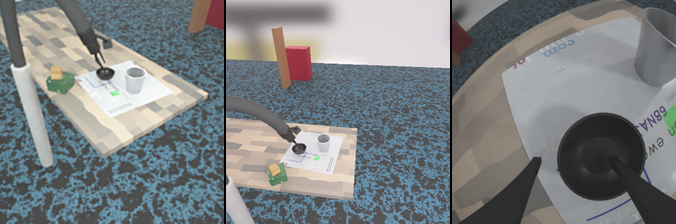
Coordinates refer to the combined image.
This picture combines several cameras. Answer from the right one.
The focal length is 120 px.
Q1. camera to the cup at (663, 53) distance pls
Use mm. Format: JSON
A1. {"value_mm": 79}

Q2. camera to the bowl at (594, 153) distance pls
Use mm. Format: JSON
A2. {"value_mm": 133}

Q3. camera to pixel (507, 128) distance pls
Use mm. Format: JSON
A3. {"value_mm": 171}

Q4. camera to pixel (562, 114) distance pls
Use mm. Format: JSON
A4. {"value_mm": 158}

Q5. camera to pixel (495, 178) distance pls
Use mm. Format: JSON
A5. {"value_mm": 153}

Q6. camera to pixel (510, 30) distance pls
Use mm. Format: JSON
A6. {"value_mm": 1523}

